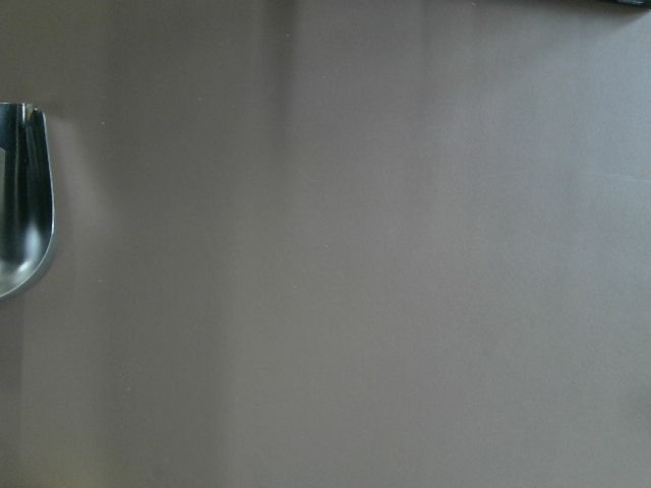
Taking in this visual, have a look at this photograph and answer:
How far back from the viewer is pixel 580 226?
0.38 metres

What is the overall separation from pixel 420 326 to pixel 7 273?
317 millimetres

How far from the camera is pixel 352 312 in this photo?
0.37 meters

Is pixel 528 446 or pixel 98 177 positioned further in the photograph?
pixel 528 446

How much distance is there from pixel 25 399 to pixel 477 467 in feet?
1.17

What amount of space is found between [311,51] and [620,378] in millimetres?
360

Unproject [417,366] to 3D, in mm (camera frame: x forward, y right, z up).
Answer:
(372, 72, -98)

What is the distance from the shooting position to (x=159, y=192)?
0.36 m

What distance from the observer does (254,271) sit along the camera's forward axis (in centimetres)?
36.2

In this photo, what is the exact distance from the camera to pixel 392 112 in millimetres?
365

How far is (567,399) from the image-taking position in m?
0.38

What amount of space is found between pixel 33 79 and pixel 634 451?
0.56m

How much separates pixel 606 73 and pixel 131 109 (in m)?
0.37

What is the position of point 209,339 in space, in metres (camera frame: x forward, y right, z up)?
(0.362, -0.091, -0.074)

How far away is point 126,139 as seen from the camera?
0.35 meters

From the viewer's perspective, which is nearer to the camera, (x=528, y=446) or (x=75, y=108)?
(x=75, y=108)

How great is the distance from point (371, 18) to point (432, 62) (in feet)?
0.19

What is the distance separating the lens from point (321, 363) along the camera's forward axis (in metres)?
0.37

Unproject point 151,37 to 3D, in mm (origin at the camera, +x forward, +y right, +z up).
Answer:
(353, -132, 155)

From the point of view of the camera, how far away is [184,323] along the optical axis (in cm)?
36.0
